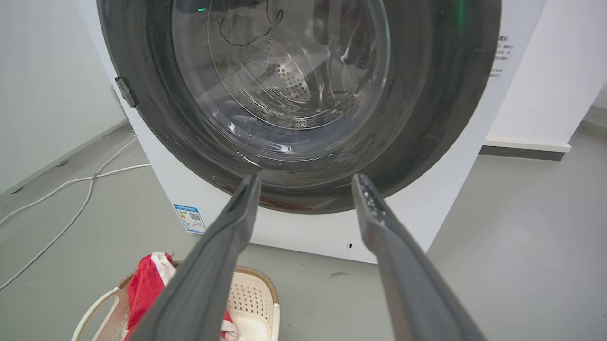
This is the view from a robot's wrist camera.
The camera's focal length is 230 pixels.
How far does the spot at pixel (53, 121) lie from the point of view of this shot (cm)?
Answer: 89.6 centimeters
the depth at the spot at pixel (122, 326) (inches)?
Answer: 15.5 inches
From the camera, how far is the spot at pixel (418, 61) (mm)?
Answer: 250 millimeters
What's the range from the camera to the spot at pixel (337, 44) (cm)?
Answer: 32.2 centimeters
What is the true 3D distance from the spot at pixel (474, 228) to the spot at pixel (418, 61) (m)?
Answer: 0.622 meters
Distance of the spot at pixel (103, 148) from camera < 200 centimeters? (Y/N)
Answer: Y
